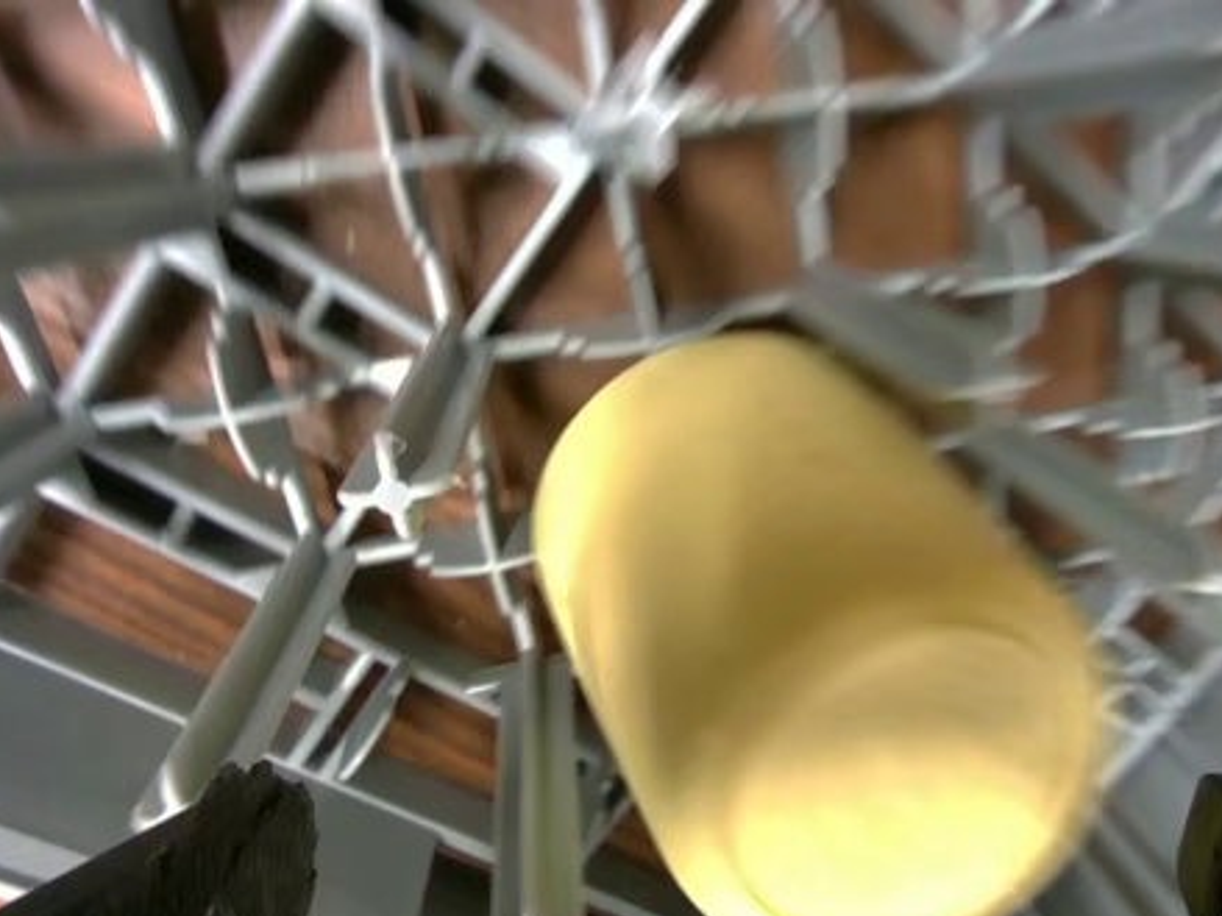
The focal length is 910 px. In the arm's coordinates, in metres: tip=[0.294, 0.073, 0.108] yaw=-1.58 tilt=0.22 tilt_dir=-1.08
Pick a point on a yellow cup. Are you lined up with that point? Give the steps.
Yellow cup: pixel (830, 650)
Spot straight below the gripper: (725, 772)
Gap right in the picture ≈ 0.012 m
Gap up in the picture ≈ 0.014 m
Picture right, in the arm's axes = (cos(yaw), sin(yaw)) = (cos(-1.58), sin(-1.58)) = (-0.009, -1.000)
Picture up, in the arm's axes = (-sin(yaw), cos(yaw)) = (1.000, -0.009)
Move = gap right × picture right + gap up × picture up = 0.012 × (-0.009, -1.000) + 0.014 × (1.000, -0.009) = (0.014, -0.012) m
New position = tip + move = (0.294, 0.073) + (0.014, -0.012) = (0.308, 0.061) m
Length of the move = √(0.014² + (-0.012)²) = 0.018 m
Lined up (within 0.02 m)? 0.018 < 0.02, so yes
